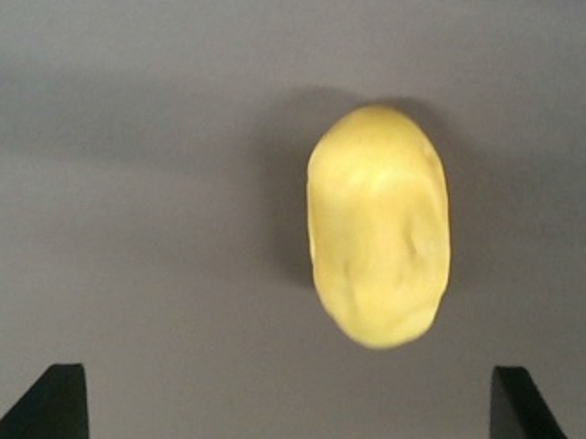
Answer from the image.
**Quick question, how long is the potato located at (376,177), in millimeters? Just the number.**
82

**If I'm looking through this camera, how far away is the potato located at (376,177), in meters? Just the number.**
0.208

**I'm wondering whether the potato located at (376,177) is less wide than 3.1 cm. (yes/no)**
no

